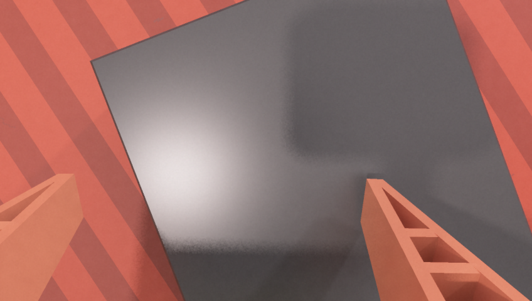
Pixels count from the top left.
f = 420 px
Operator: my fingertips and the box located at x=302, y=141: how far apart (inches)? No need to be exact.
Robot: Roughly 1 inch.
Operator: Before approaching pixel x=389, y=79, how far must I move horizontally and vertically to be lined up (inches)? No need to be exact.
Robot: Move 2 inches right and 1 inch up to align with pixel x=389, y=79.
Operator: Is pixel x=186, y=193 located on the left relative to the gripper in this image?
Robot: yes
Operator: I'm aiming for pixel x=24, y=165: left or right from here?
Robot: Left for pixel x=24, y=165.
